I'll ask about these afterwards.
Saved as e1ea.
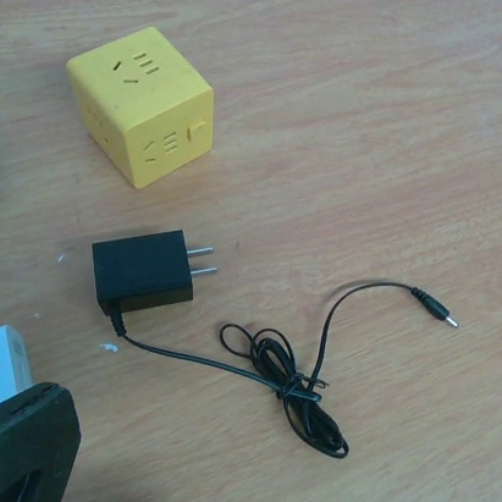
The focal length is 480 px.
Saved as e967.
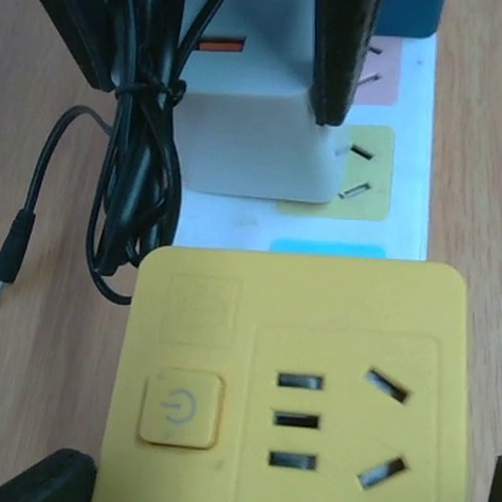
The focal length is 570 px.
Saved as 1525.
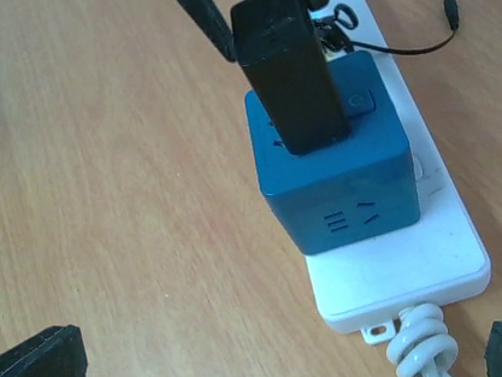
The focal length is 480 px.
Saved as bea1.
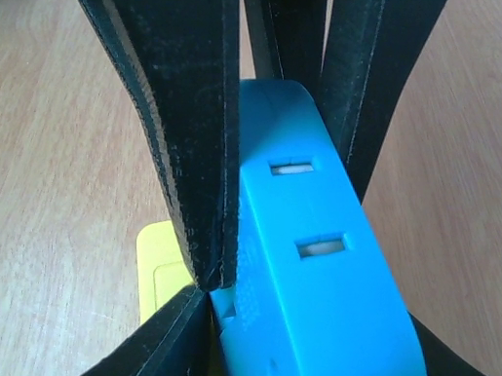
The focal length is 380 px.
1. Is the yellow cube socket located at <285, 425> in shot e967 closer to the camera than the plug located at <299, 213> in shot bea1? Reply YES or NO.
NO
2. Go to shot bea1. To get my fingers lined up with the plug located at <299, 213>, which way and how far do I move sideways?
right: 0.2 centimeters
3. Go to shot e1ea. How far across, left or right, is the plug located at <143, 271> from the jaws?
left: 8.2 centimeters
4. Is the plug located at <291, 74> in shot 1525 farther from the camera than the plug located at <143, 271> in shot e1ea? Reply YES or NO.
NO
